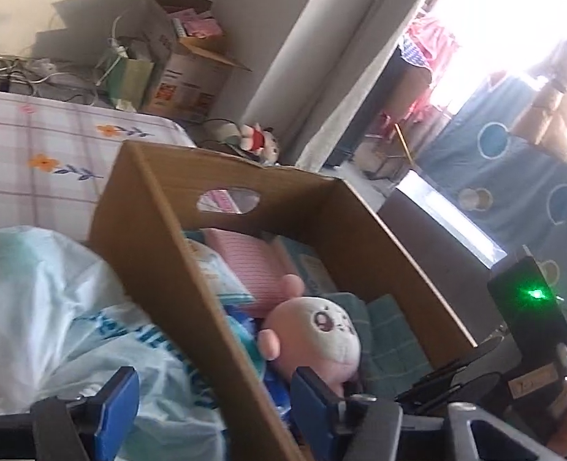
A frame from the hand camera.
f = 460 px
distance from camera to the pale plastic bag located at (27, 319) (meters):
0.19
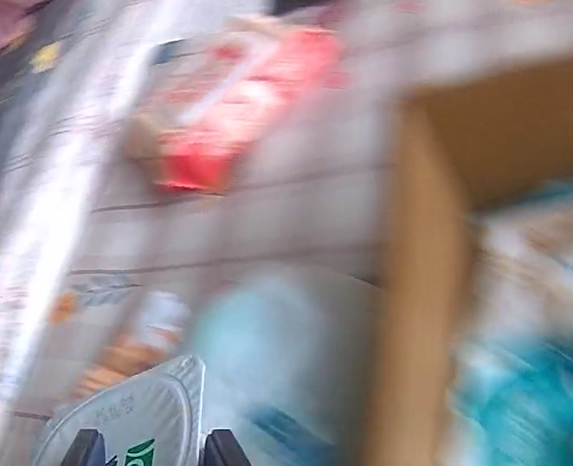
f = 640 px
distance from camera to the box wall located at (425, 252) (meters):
0.32
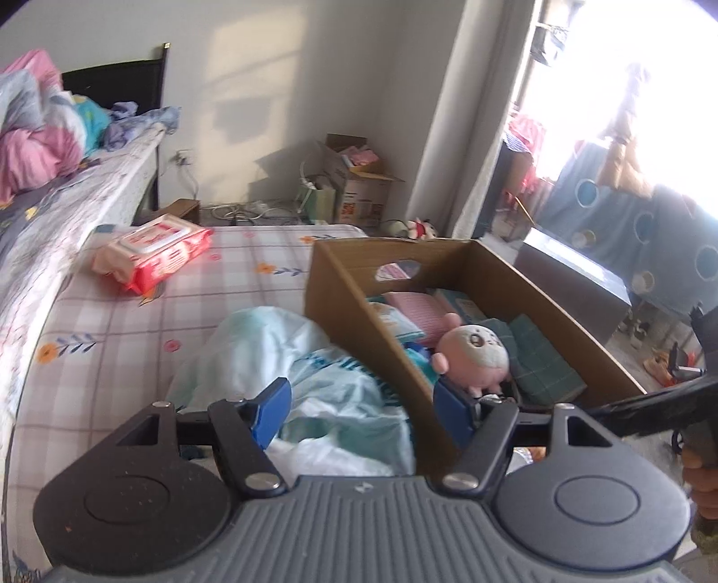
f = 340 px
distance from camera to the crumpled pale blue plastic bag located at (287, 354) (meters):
0.25
